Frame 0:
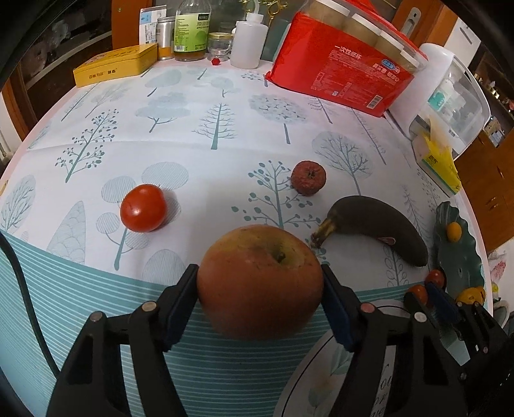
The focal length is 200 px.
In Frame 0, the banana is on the right.
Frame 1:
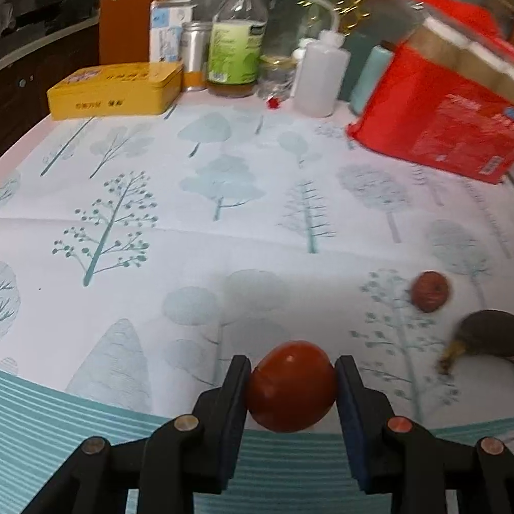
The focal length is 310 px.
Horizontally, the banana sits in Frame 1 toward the right.
